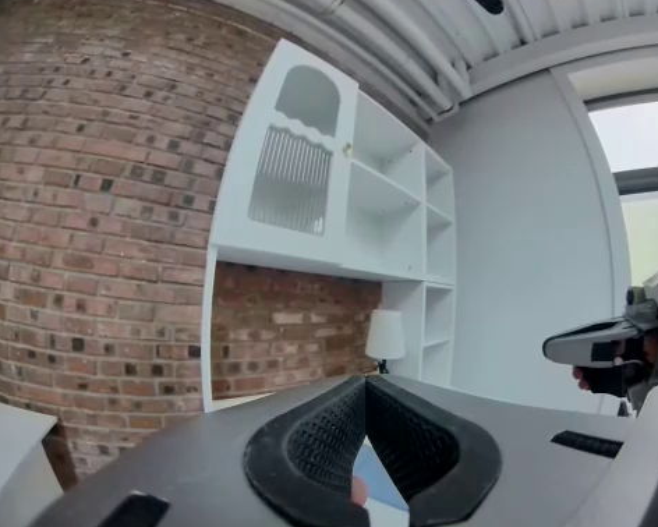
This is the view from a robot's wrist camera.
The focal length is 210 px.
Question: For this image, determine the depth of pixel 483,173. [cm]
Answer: 107 centimetres

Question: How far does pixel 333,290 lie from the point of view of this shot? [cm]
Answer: 89 centimetres

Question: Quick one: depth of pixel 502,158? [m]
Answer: 0.97 metres

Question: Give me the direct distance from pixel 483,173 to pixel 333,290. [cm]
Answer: 118 centimetres

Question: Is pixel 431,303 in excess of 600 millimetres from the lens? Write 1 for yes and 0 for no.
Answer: 1

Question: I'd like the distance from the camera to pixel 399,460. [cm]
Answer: 7 centimetres

